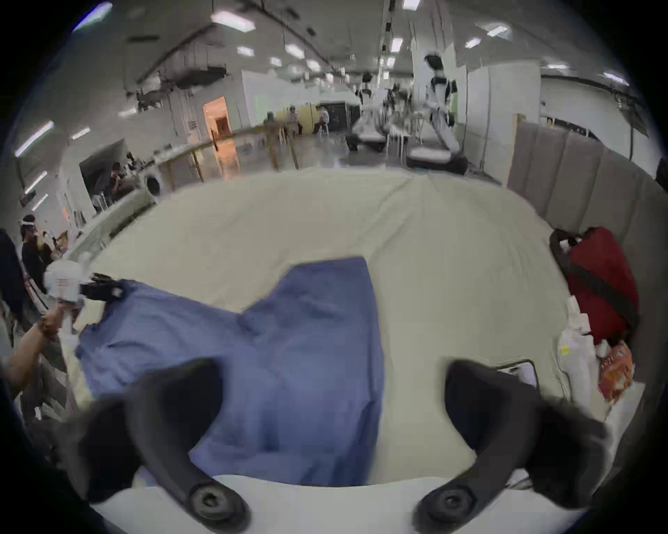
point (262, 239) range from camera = 16.1 inches.
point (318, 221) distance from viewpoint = 17.5 inches.
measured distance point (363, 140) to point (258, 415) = 144.6 inches.
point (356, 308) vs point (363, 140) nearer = Point (356, 308).
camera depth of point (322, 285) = 11.1 inches.
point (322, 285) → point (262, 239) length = 8.1 inches.
